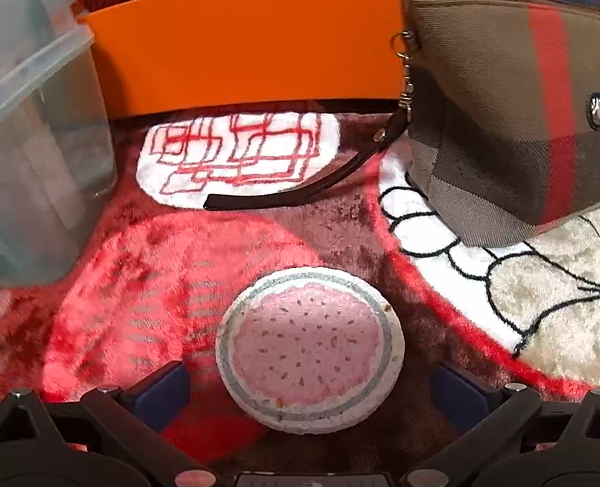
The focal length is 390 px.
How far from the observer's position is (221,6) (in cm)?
20.8

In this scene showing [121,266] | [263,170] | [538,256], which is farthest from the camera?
[263,170]

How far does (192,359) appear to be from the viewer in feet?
0.531

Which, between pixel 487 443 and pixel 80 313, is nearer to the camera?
pixel 487 443

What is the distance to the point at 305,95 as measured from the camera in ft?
0.863

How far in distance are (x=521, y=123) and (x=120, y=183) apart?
255mm

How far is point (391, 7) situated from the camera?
199 mm

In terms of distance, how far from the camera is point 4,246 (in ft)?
0.585

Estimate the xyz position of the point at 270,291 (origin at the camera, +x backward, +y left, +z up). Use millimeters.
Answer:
(-145, 11, -17)

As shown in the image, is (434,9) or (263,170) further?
(263,170)

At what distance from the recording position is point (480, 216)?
189 millimetres

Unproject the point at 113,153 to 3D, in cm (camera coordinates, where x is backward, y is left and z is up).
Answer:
(-26.2, 13.6, 6.8)

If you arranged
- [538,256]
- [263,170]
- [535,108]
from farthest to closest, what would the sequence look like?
[263,170]
[538,256]
[535,108]

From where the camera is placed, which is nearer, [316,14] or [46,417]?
[46,417]

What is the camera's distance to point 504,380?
138 millimetres

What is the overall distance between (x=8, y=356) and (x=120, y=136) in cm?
19.9

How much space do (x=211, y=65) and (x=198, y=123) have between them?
0.186ft

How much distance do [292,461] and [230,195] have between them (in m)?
0.156

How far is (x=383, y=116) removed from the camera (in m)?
0.272

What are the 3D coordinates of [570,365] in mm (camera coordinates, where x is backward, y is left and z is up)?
(-137, -118, -51)

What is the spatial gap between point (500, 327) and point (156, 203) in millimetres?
208

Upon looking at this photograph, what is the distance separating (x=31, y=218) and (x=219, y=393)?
5.41 inches

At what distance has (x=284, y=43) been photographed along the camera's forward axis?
228 millimetres
